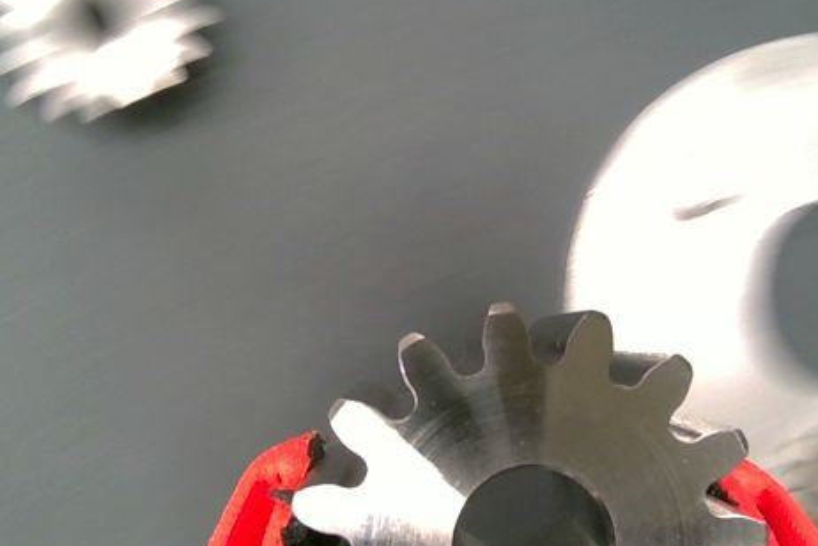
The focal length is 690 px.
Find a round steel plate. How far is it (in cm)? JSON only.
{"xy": [693, 215], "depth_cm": 18.7}
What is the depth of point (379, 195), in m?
0.18
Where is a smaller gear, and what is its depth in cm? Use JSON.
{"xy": [96, 16], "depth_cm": 16.6}
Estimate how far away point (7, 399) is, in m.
0.17
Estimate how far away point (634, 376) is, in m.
0.07
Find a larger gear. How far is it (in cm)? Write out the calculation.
Pixel: (540, 527)
Edges: (294, 504), (731, 511)
Size in the image = √((731 - 294)² + (511 - 504)²) = 437 px
Physical size ≈ 4.7 cm
Depth = focal length · physical size / size in the image = 690 · 4.7 / 437 = 7.4 cm
